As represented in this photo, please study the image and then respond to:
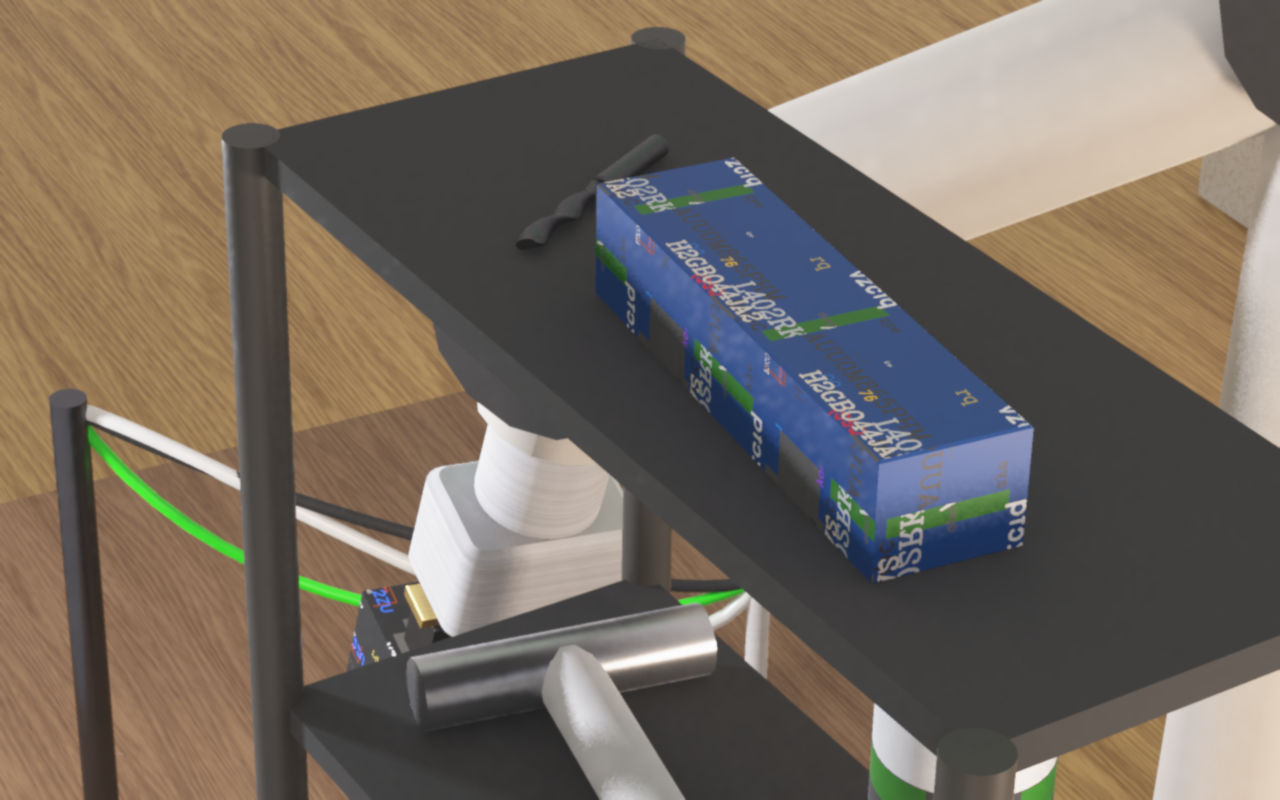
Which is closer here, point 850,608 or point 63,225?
point 850,608

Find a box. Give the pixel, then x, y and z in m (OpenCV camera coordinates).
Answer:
[813,370], at (0.046, -0.008, 0.848)

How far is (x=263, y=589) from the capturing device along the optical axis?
1131 mm

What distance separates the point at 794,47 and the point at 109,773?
10.395ft

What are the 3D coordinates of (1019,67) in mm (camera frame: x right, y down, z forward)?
(135, -118, 1133)

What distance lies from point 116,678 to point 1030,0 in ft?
10.539

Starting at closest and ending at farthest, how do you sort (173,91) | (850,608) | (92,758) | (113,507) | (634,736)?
(850,608) < (634,736) < (92,758) < (113,507) < (173,91)

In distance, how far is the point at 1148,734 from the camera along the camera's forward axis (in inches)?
129.53

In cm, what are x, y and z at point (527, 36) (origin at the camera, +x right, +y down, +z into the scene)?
(-16.9, -54.5, 478.6)

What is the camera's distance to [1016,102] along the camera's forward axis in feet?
3.713

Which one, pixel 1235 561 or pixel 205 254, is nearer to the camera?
pixel 1235 561

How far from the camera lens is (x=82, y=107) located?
454.4 centimetres

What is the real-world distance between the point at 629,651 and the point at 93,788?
65.6 cm

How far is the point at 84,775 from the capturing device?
1730mm

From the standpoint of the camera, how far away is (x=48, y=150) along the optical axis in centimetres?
442.2

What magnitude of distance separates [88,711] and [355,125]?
28.45 inches

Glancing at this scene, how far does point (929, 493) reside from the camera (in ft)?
2.693

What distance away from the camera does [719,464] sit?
2.881 ft
